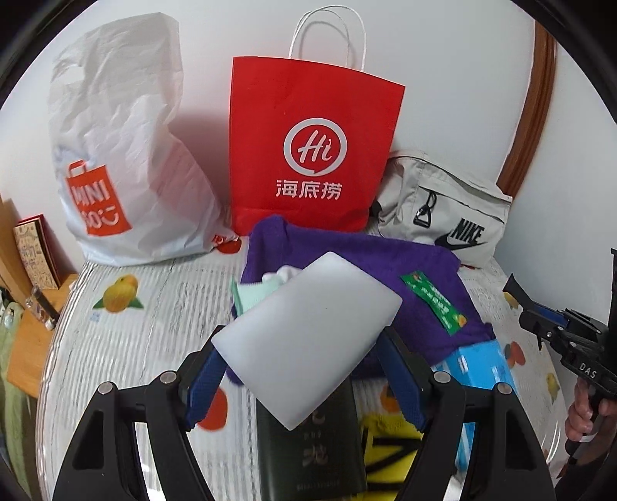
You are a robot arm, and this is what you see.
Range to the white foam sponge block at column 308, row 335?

0.096 m

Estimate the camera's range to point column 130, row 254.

0.260 m

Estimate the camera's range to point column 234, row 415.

0.191 m

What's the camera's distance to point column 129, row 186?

0.183 m

